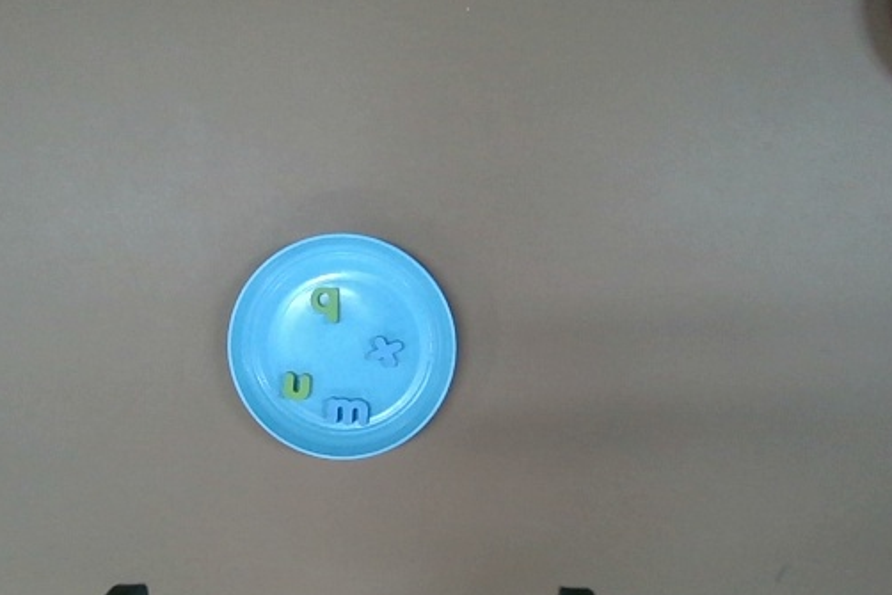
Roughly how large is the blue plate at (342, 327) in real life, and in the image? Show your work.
True size ≈ 20.0 cm
Edges: (228, 347), (455, 347)
Size in pixels = 455 − 228 = 227 px
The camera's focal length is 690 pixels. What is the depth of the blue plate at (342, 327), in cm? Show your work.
Depth = focal length × true size ÷ size in pixels = 690 × 20.0 ÷ 227 = 60.8 cm
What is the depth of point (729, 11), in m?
0.58
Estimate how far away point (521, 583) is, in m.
0.66
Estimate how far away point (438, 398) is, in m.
0.61
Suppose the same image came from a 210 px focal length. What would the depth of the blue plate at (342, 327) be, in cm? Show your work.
Depth = focal length × true size ÷ size in pixels = 210 × 20.0 ÷ 227 = 18.5 cm
